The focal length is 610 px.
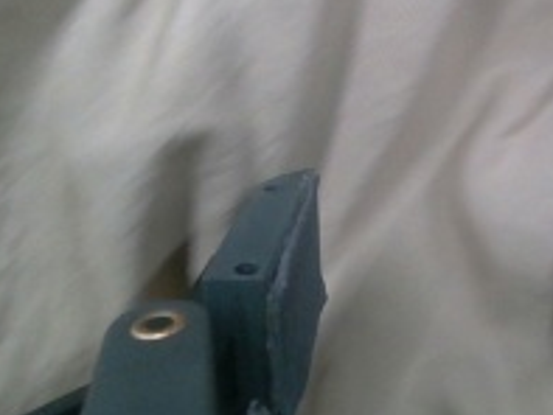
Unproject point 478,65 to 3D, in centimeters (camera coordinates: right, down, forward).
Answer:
(6.1, -4.3, 17.6)

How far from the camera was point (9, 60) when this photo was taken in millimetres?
176

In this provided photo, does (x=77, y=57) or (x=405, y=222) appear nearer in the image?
(x=405, y=222)

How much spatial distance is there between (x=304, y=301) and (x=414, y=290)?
0.191ft

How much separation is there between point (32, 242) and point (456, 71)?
0.120 m

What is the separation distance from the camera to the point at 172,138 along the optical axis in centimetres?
16.3

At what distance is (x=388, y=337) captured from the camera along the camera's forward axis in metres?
0.135

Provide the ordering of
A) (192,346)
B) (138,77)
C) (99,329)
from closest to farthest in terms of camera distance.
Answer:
(192,346) < (99,329) < (138,77)

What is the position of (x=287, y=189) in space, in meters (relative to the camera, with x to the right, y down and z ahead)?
(0.002, -0.003, 0.097)

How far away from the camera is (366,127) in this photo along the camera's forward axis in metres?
0.164

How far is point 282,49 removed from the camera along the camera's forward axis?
179mm

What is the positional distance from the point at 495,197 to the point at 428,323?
0.131 ft

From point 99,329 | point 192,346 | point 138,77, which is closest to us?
point 192,346

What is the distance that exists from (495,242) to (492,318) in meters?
0.020

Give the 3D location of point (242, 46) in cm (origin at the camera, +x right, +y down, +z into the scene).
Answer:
(-0.9, -4.7, 17.9)

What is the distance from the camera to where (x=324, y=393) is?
0.130 m

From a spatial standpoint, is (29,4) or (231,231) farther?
(29,4)

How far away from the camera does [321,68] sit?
0.175 metres

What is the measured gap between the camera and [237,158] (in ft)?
0.524

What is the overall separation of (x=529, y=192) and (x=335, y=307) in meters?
0.061

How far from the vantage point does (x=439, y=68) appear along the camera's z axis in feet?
0.576

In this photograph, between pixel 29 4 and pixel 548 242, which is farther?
pixel 29 4
